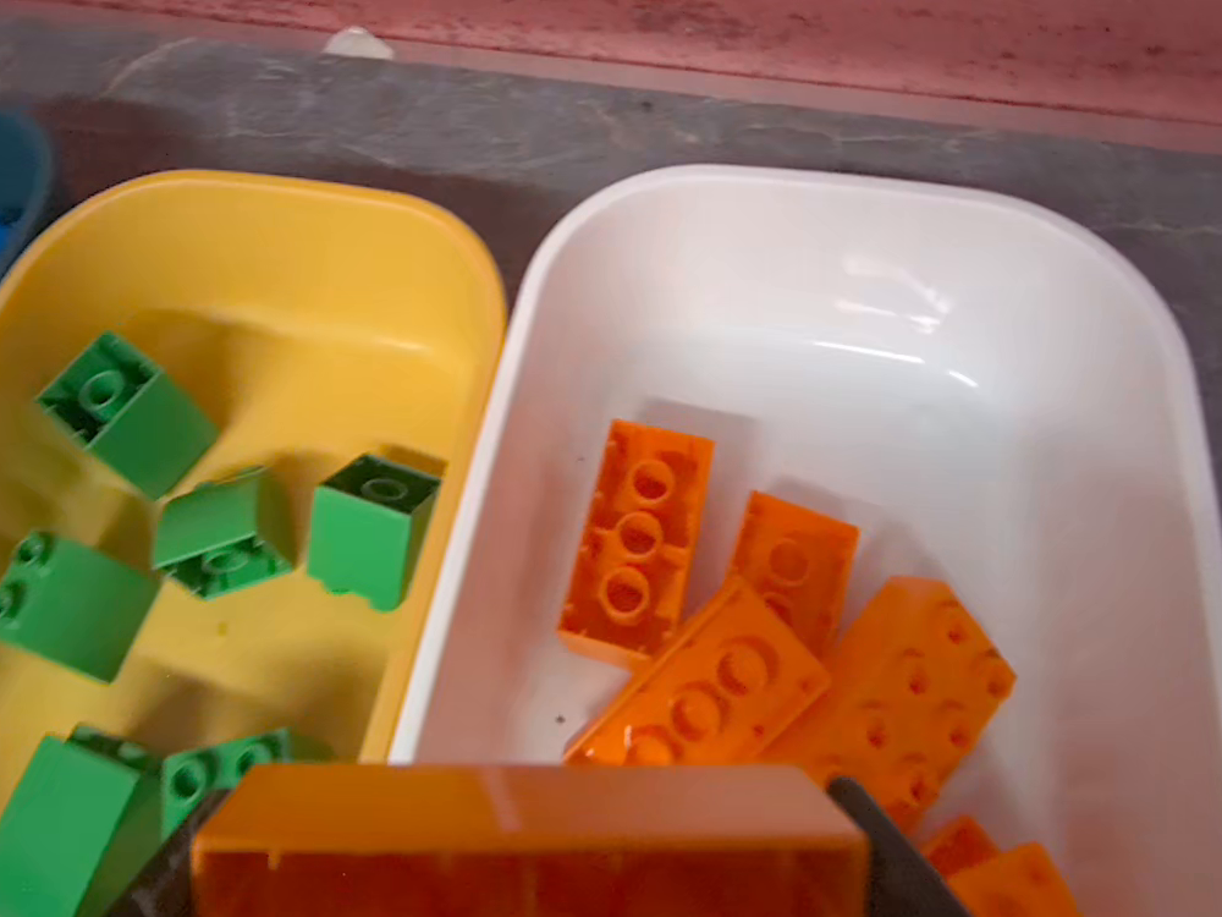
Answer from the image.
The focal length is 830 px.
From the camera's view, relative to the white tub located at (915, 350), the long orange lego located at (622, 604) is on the left.
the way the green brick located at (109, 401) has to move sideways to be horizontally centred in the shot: right.
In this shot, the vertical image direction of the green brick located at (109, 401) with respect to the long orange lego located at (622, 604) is up.
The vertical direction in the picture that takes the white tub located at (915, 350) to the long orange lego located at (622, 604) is down.
